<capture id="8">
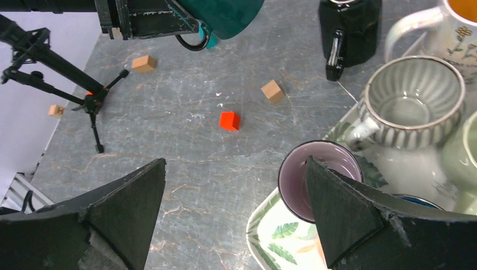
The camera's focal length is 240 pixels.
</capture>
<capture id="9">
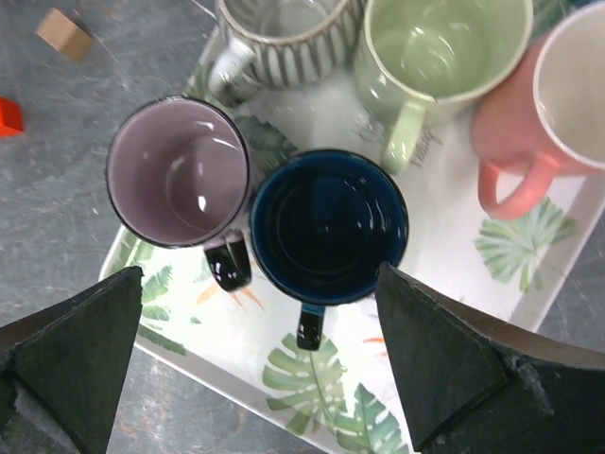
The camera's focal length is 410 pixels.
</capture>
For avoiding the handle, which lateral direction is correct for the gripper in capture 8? left
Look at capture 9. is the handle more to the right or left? right
